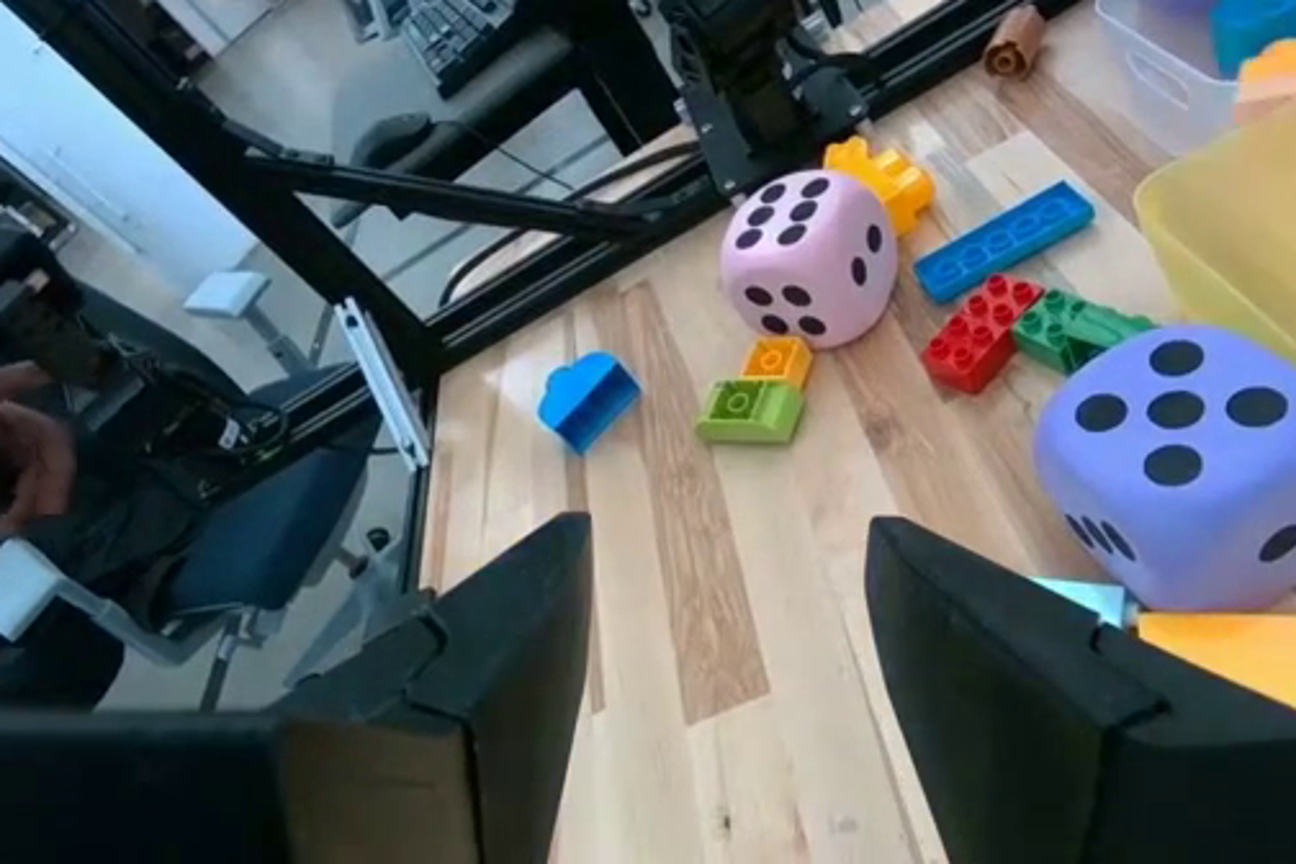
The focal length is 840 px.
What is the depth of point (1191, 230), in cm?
38.5
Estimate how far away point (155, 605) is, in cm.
135.7
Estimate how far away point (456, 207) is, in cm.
64.3
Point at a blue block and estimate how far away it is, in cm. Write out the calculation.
Pixel: (1050, 217)
Edges: (925, 285), (1082, 198)
Size in the image = √((1082 − 925)² + (285 − 198)²) = 179 px
True size ≈ 9.5 cm
Depth = focal length × true size ÷ size in the image = 840 × 9.5 ÷ 179 = 44.6 cm
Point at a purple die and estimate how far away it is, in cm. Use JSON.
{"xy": [1204, 469], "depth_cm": 27.0}
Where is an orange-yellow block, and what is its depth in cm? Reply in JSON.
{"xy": [901, 183], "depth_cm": 53.4}
